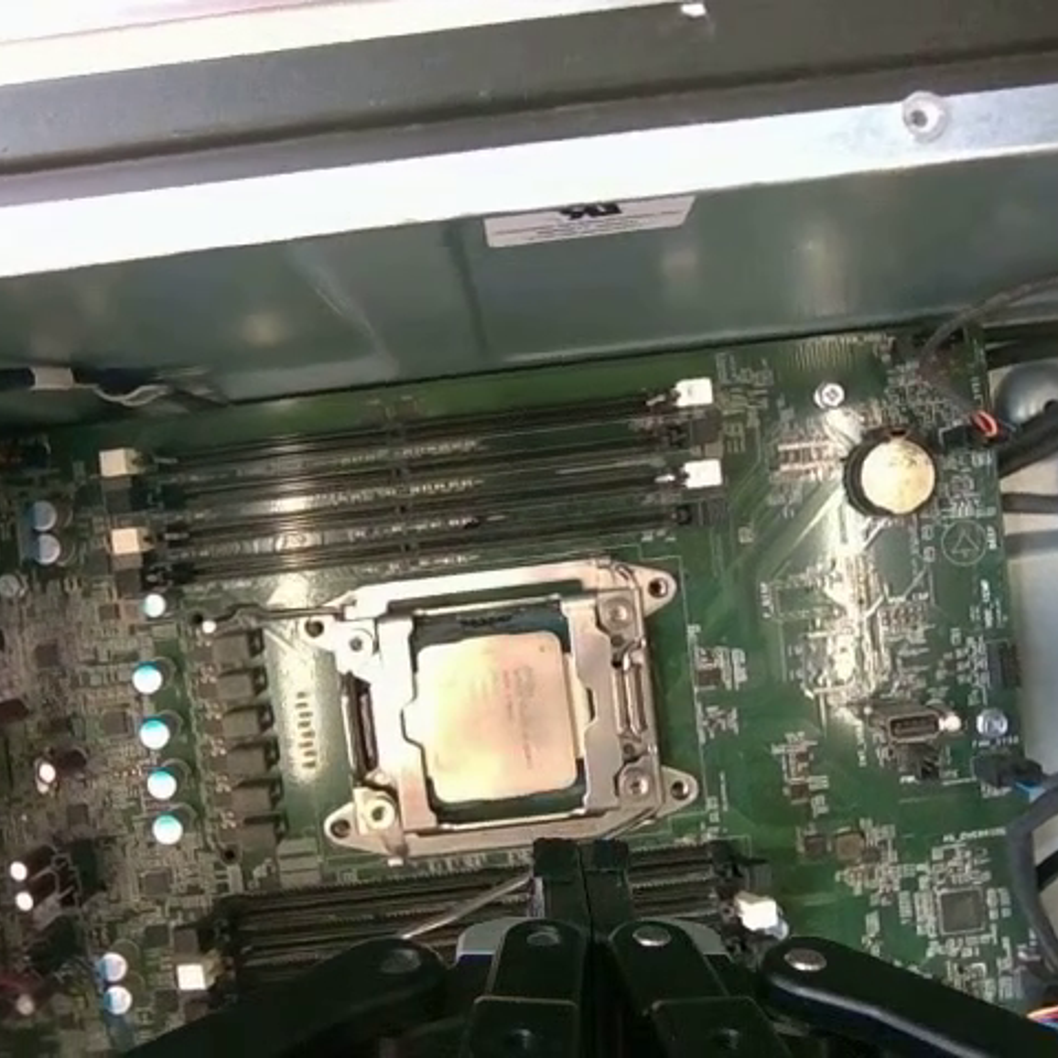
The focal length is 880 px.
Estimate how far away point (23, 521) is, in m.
0.238
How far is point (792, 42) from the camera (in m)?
0.086
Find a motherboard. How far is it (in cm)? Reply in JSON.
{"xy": [858, 640], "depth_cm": 23.9}
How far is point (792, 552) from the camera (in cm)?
23.8
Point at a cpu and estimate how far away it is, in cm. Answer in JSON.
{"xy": [510, 717], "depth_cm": 23.1}
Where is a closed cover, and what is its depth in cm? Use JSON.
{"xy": [646, 688], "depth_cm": 23.4}
